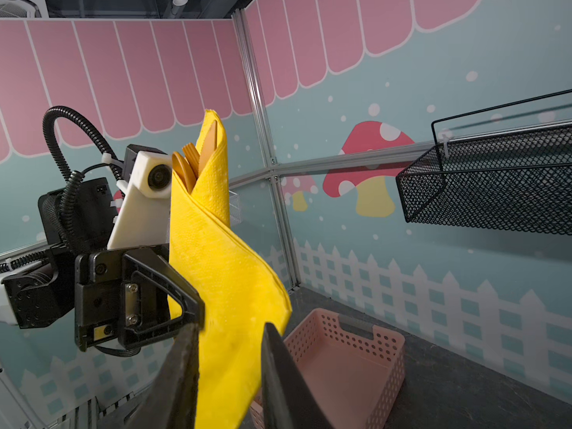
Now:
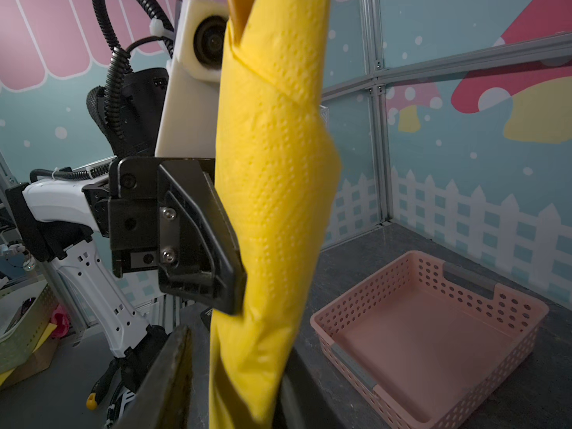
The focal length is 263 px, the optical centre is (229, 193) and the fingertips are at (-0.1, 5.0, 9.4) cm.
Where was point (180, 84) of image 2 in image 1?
[135, 200]
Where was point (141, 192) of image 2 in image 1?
[109, 275]
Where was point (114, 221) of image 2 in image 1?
[86, 302]
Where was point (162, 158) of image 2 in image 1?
[124, 249]
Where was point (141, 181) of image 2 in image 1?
[109, 267]
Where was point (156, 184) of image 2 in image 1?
[121, 268]
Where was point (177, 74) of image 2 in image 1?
[133, 194]
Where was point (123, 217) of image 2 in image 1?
[92, 297]
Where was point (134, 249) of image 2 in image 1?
[97, 324]
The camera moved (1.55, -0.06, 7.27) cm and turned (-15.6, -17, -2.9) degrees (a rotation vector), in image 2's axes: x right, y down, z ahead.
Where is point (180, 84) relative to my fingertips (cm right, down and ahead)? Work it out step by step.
Match in image 1: (135, 200)
Lens distortion: small, but non-square pixels can throw off triangulation
Depth by eye ≈ 13.7 cm
Right of the camera ≈ -2.5 cm
Down from the camera ≈ -5.3 cm
From the fingertips = (right, down, depth) - fingertips = (-2.5, -5.3, 13.7) - (-0.1, 5.0, 9.4) = (-2.4, -10.3, 4.3) cm
Between the fingers? no
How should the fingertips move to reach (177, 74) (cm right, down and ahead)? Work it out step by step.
Match in image 1: (133, 194)
Lens distortion: small, but non-square pixels can throw off triangulation
Depth by eye ≈ 13.5 cm
Right of the camera ≈ -2.7 cm
Down from the camera ≈ -5.7 cm
From the fingertips = (right, down, depth) - fingertips = (-2.7, -5.7, 13.5) - (-0.1, 5.0, 9.4) = (-2.6, -10.7, 4.1) cm
Between the fingers? no
